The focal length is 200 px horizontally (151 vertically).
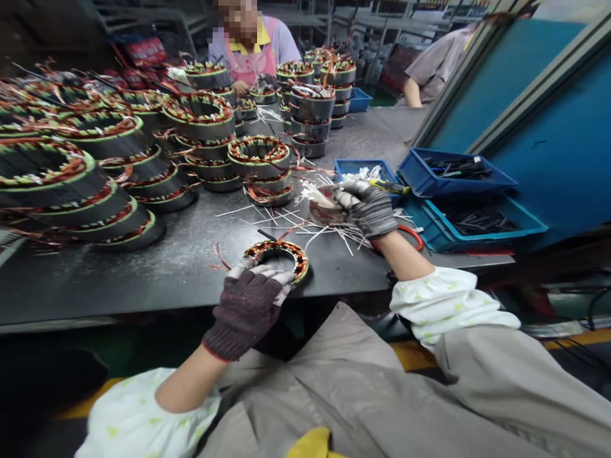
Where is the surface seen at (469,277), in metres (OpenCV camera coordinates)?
(0.240, 0.095, 0.293)

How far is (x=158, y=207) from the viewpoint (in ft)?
1.53

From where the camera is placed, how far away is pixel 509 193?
0.43m

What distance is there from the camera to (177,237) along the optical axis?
1.435ft

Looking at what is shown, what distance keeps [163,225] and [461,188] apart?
0.63m

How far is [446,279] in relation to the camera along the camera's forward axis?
0.945 feet

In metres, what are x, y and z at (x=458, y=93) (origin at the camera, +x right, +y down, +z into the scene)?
(0.412, -0.483, 0.540)

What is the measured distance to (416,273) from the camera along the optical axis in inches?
12.20

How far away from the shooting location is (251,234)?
0.45 meters

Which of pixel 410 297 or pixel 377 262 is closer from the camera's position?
pixel 410 297

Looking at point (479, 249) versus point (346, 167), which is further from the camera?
point (346, 167)

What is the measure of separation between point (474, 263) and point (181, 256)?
60.9cm

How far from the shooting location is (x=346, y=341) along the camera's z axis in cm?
45.9

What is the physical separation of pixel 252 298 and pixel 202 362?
0.357 feet

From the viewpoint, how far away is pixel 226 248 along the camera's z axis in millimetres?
424

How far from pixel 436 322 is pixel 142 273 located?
498 mm

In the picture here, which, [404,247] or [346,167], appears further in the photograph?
[346,167]

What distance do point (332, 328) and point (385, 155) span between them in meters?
0.71

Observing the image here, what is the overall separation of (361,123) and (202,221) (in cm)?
84.3

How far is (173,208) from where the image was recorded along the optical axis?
1.566 ft

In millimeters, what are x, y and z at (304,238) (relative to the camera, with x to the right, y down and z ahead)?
(-3, 28, 449)
